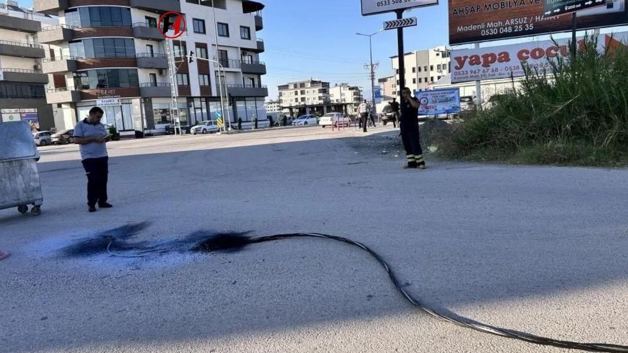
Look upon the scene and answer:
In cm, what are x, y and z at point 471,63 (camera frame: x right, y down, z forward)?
(707, -507, 2070)

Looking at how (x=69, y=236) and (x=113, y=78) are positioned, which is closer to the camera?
(x=69, y=236)

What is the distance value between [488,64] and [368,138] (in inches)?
254

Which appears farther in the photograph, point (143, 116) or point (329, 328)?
point (143, 116)

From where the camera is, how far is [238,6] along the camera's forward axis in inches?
2654

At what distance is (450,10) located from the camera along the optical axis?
2001 centimetres

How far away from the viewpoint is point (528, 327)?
3.11 metres

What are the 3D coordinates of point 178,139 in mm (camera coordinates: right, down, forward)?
(-10906, -2988, 37280)

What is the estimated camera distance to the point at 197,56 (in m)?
61.8

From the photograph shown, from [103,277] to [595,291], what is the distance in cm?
433

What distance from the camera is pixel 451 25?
792 inches

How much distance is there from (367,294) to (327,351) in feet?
2.89

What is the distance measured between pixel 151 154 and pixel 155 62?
126 feet

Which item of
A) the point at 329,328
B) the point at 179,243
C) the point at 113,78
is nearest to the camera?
the point at 329,328

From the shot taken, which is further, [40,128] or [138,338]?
[40,128]

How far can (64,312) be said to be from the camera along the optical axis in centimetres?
375

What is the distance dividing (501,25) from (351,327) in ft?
63.7

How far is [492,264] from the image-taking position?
4.25m

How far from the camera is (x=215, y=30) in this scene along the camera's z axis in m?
48.4

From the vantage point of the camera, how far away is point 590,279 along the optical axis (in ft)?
12.5

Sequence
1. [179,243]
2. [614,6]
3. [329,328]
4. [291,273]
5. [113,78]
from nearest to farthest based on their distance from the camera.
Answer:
[329,328] < [291,273] < [179,243] < [614,6] < [113,78]

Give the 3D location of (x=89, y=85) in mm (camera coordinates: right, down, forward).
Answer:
(-25753, -10434, 52883)

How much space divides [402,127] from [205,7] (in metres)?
58.5
